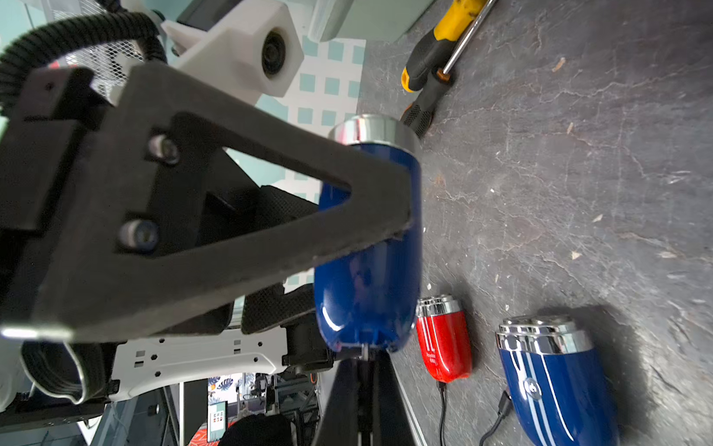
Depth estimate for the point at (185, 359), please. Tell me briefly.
Around 0.353 m.
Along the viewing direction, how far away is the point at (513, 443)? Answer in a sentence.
It's roughly 0.225 m from the lens.
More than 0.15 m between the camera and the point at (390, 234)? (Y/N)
N
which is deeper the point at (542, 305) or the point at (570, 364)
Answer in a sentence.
The more distant is the point at (542, 305).
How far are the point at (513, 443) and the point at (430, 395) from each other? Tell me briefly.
Straight line: 0.115 m.
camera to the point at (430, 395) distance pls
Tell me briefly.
0.331 m or so.
